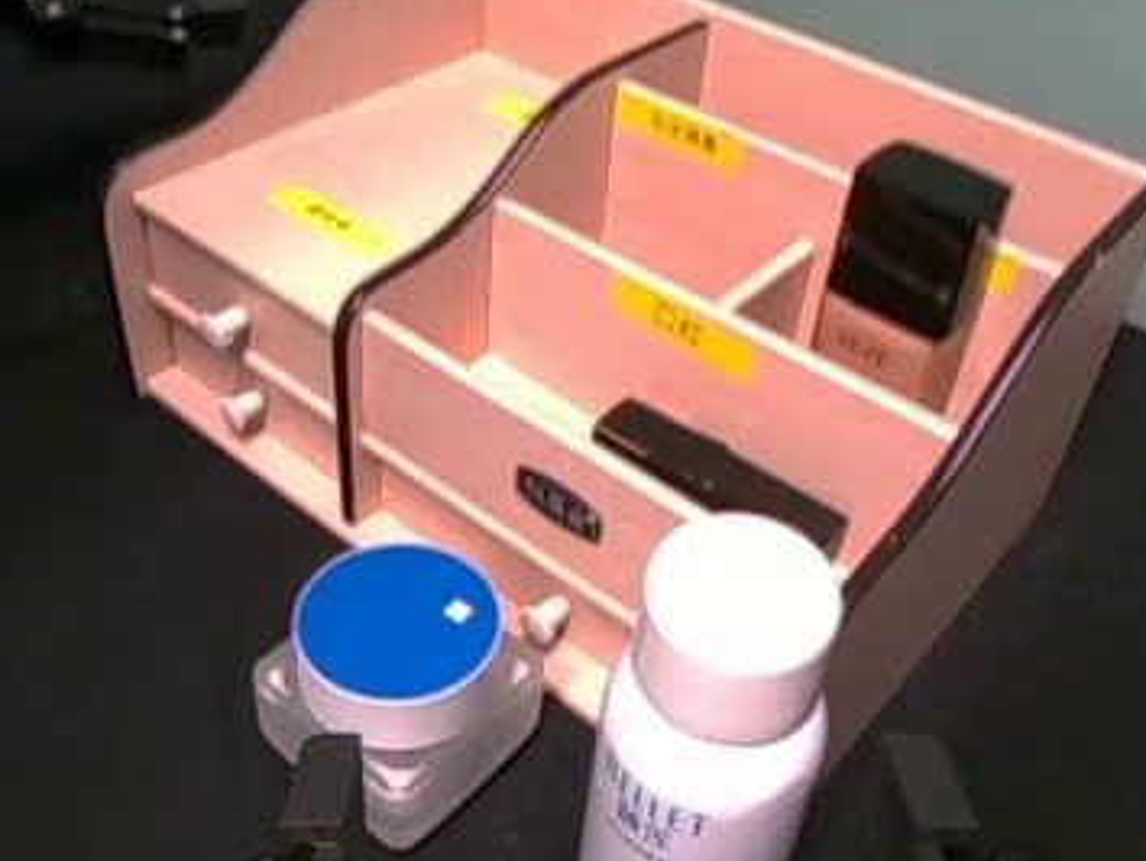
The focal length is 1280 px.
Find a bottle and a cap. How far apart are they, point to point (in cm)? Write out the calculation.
Bottle: at (710, 746), depth ≈ 22.7 cm
Cap: at (739, 590), depth ≈ 22.4 cm
Offset across the image ≈ 2.9 cm
Depth offset = 22.7 - 22.4 = 0.3 cm
Total distance = √(offset across the image² + depth offset²) = √(2.9² + 0.3²) = 2.9 cm
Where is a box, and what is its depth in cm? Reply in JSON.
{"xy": [522, 186], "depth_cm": 40.3}
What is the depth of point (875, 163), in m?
0.342
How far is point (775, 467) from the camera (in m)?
0.364
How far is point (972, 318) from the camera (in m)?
0.362
